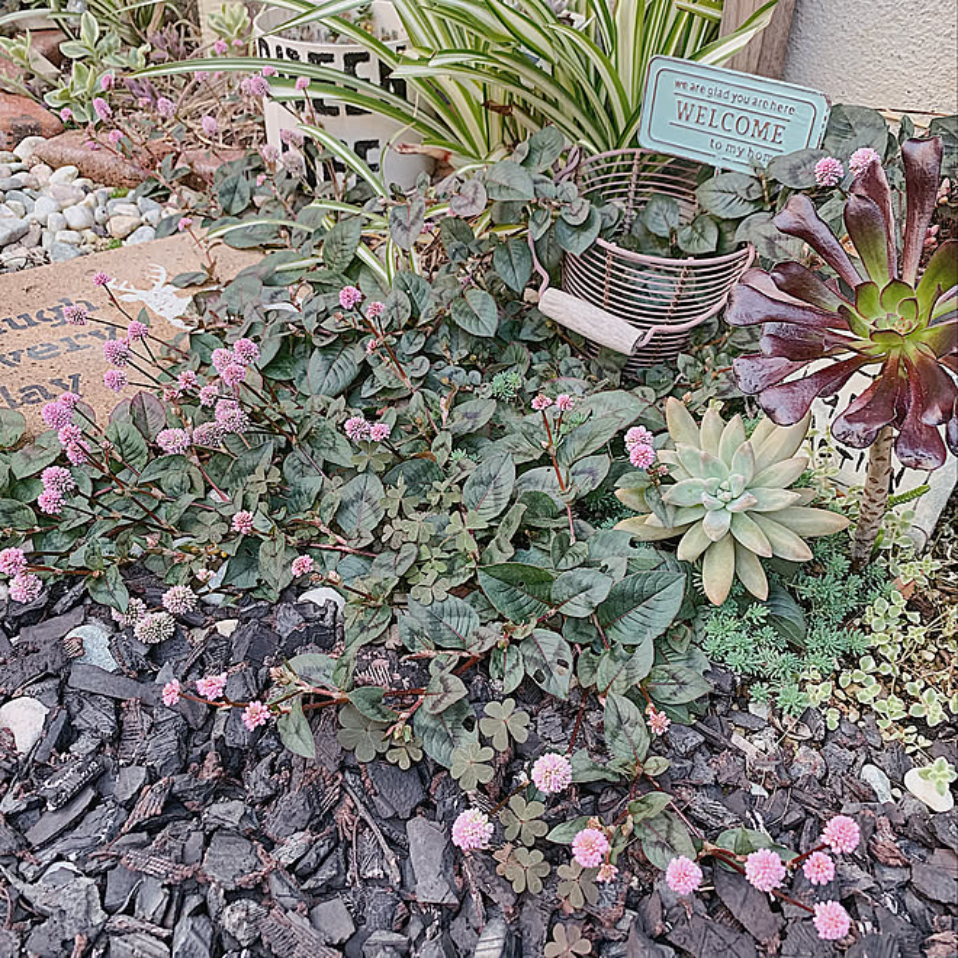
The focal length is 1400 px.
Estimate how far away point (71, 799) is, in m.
0.802
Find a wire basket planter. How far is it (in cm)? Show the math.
Location: (639, 280)
Edge pixels: (636, 373), (642, 150)
Apparent size = sqrt((642 - 636)^2 + (373 - 150)^2) = 223 px
True size ≈ 16.3 cm
Distance = focal length * true size / apparent size = 1400 * 16.3 / 223 = 102.3 cm
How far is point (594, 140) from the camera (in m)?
1.104
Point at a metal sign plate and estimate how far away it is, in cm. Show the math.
Location: (726, 115)
Edge pixels: (643, 105), (825, 125)
Apparent size = sqrt((825 - 643)^2 + (125 - 105)^2) = 183 px
True size ≈ 12.4 cm
Distance = focal length * true size / apparent size = 1400 * 12.4 / 183 = 94.9 cm
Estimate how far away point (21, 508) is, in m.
0.922
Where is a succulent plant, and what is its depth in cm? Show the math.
Location: (862, 328)
Edge pixels: (860, 566), (874, 157)
Apparent size = sqrt((874 - 860)^2 + (566 - 157)^2) = 409 px
True size ≈ 22.6 cm
Distance = focal length * true size / apparent size = 1400 * 22.6 / 409 = 77.4 cm
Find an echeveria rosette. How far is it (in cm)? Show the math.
Location: (732, 500)
Edge pixels: (659, 450), (810, 558)
Apparent size = sqrt((810 - 659)^2 + (558 - 450)^2) = 186 px
True size ≈ 10.9 cm
Distance = focal length * true size / apparent size = 1400 * 10.9 / 186 = 82.0 cm
